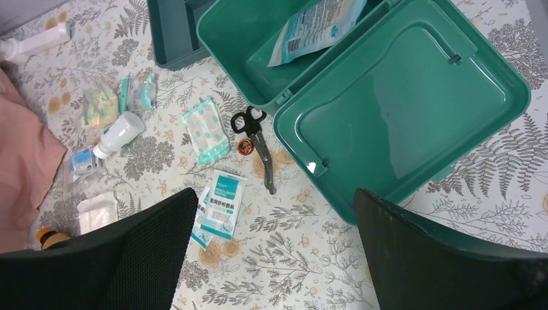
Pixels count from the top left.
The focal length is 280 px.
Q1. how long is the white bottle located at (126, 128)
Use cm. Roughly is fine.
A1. 11 centimetres

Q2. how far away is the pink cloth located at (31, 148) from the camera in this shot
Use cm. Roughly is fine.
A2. 60 centimetres

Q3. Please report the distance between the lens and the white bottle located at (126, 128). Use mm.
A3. 487 millimetres

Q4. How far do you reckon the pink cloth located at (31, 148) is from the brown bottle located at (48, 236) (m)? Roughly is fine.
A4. 0.20 metres

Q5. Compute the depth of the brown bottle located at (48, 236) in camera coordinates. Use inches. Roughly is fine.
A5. 21 inches

